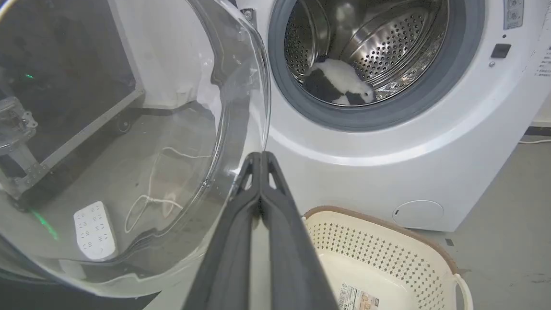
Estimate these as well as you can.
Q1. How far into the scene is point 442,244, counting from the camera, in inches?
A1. 25.1

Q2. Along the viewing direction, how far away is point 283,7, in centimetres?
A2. 37.3

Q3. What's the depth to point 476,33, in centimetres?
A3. 35.3

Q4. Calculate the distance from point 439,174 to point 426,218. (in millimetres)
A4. 157

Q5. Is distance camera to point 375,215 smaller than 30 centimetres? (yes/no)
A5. No

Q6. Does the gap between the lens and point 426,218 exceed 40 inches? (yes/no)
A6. No

